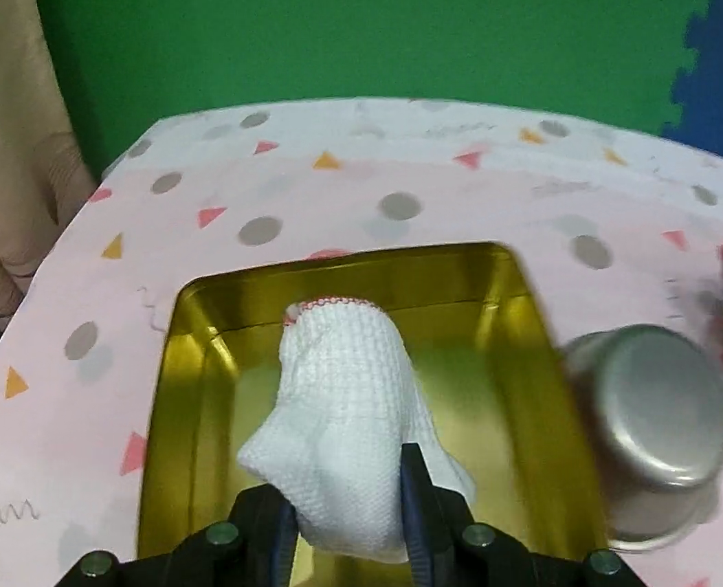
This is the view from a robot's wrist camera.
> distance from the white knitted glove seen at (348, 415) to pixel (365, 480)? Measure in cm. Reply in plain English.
The direct distance between the white knitted glove seen at (348, 415) and pixel (365, 480) works out to 2.1 cm.
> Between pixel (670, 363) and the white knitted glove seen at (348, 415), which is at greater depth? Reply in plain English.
Between pixel (670, 363) and the white knitted glove seen at (348, 415), the more distant from the lens is pixel (670, 363).
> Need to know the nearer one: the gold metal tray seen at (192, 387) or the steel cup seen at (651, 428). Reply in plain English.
Of the gold metal tray seen at (192, 387) and the steel cup seen at (651, 428), the camera is closer to the steel cup.
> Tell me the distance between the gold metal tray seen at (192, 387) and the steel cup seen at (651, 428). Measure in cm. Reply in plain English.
The 3D distance between the gold metal tray seen at (192, 387) and the steel cup seen at (651, 428) comes to 22.2 cm.
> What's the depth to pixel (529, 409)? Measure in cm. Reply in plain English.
From where the picture was taken, pixel (529, 409) is about 19.0 cm away.
